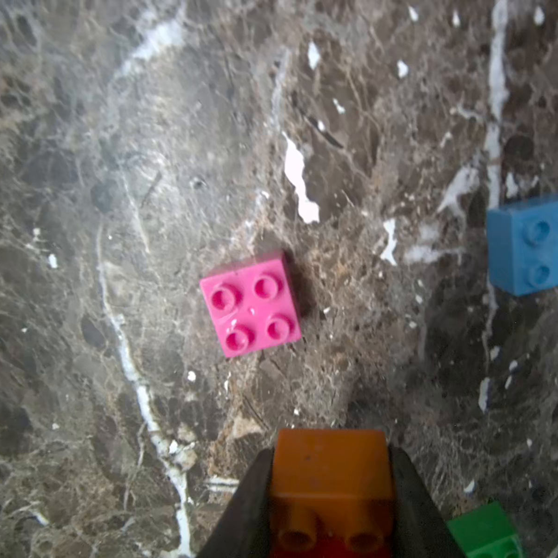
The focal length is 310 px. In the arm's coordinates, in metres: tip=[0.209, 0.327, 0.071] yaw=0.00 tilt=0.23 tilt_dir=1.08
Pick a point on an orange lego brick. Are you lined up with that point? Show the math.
Orange lego brick: pixel (332, 471)
Where the gripper would land: (327, 465)
Gap right in the picture ≈ 0.000 m
Gap up in the picture ≈ 0.011 m
Picture right, in the arm's axes = (cos(yaw), sin(yaw)) = (cos(0.00), sin(0.00)) = (1.000, 0.000)
Picture up, in the arm's axes = (-sin(yaw), cos(yaw)) = (0.000, 1.000)
Move = gap right × picture right + gap up × picture up = 0.000 × (1.000, 0.000) + 0.011 × (0.000, 1.000) = (0.000, 0.011) m
New position = tip + move = (0.209, 0.327) + (0.000, 0.011) = (0.209, 0.338) m
Length of the move = √(0.000² + 0.011²) = 0.011 m
Lined up (within 0.02 m)? 0.011 < 0.02, so yes
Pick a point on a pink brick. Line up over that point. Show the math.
Pink brick: pixel (250, 304)
Where the gripper would land: (327, 465)
Gap right in the picture ≈ -0.026 m
Gap up in the picture ≈ 0.036 m
Picture right, in the arm's axes = (cos(yaw), sin(yaw)) = (cos(0.00), sin(0.00)) = (1.000, 0.000)
Picture up, in the arm's axes = (-sin(yaw), cos(yaw)) = (0.000, 1.000)
Move = gap right × picture right + gap up × picture up = -0.026 × (1.000, 0.000) + 0.036 × (0.000, 1.000) = (-0.026, 0.036) m
New position = tip + move = (0.209, 0.327) + (-0.026, 0.036) = (0.183, 0.363) m
Length of the move = √((-0.026)² + 0.036²) = 0.044 m
Lined up before the move (within 0.02 m)? 0.044 ≥ 0.02, so no
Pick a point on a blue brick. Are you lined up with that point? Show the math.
Blue brick: pixel (540, 244)
Where the gripper would land: (327, 465)
Gap right in the picture ≈ 0.085 m
Gap up in the picture ≈ 0.058 m
Picture right, in the arm's axes = (cos(yaw), sin(yaw)) = (cos(0.00), sin(0.00)) = (1.000, 0.000)
Picture up, in the arm's axes = (-sin(yaw), cos(yaw)) = (0.000, 1.000)
Move = gap right × picture right + gap up × picture up = 0.085 × (1.000, 0.000) + 0.058 × (0.000, 1.000) = (0.085, 0.058) m
New position = tip + move = (0.209, 0.327) + (0.085, 0.058) = (0.294, 0.385) m
Length of the move = √(0.085² + 0.058²) = 0.103 m
Lined up (within 0.02 m)? 0.103 ≥ 0.02, so no
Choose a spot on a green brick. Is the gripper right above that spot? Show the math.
Green brick: pixel (488, 531)
Where the gripper would land: (327, 465)
Gap right in the picture ≈ 0.096 m
Gap up in the picture ≈ -0.093 m
Picture right, in the arm's axes = (cos(yaw), sin(yaw)) = (cos(0.00), sin(0.00)) = (1.000, 0.000)
Picture up, in the arm's axes = (-sin(yaw), cos(yaw)) = (0.000, 1.000)
Move = gap right × picture right + gap up × picture up = 0.096 × (1.000, 0.000) + (-0.093) × (0.000, 1.000) = (0.096, -0.093) m
New position = tip + move = (0.209, 0.327) + (0.096, -0.093) = (0.305, 0.234) m
Length of the move = √(0.096² + (-0.093)²) = 0.134 m
Lined up (within 0.02 m)? 0.134 ≥ 0.02, so no
